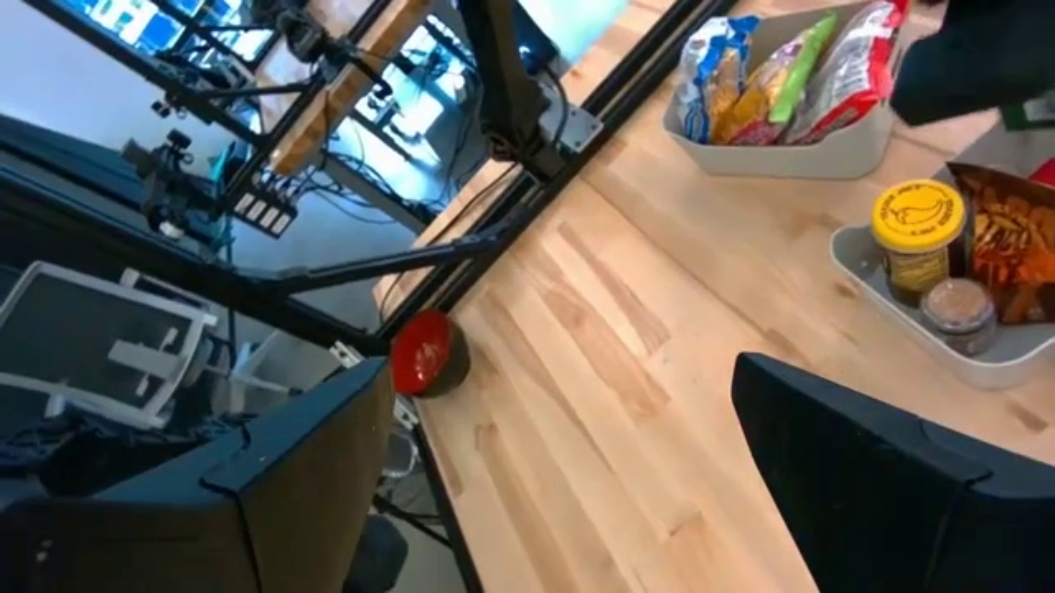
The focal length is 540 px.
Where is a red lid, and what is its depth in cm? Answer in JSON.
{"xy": [419, 356], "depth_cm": 69.8}
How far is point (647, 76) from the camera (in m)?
0.698
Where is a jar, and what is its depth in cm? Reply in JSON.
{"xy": [920, 208], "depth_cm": 33.8}
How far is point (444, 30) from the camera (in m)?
2.537
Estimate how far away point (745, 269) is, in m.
0.516
